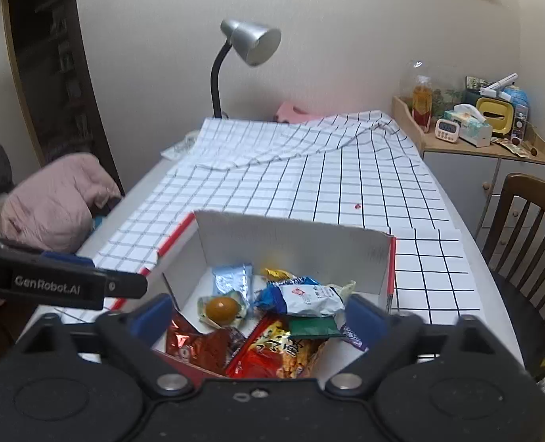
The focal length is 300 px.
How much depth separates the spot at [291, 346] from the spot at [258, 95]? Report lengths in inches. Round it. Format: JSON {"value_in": 31}
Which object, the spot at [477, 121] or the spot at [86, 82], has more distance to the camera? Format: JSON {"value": "spot at [86, 82]"}
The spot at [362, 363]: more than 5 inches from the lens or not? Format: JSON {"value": false}
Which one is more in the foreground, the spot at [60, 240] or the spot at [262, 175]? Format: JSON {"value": "spot at [262, 175]"}
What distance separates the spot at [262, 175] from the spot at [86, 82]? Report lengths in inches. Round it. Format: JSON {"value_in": 101}
